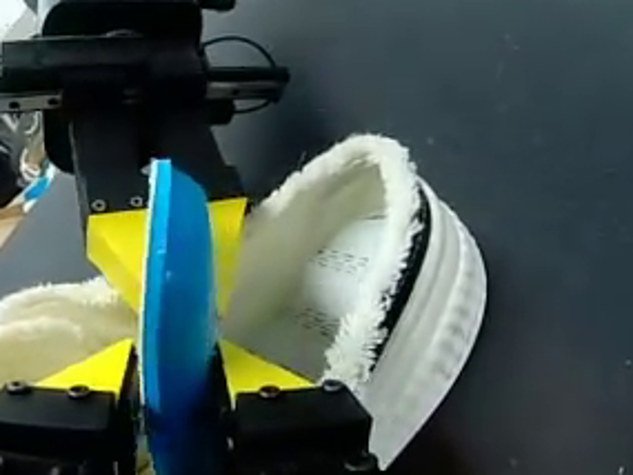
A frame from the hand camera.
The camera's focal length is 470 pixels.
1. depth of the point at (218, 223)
It's roughly 5.6 in from the lens.
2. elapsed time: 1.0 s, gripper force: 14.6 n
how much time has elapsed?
1.0 s
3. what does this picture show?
a robot gripper with yellow tips holding a flat blue insole-like piece near a fleece-lined white shoe on a dark surface.
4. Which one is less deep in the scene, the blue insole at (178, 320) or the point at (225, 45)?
The blue insole at (178, 320) sits closer.
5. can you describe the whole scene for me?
a black gripper with yellow fingertips is holding a thin, curved blue piece that looks like an insole seen edge-on. behind it on a dark surface is a white shoe with a fleecy lining, and another fluffy cream item is partly visible at the left. some blurry clutter shows at the far left edge.
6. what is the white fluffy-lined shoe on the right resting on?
a dark tabletop
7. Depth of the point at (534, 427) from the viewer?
Its depth is about 4.6 in.
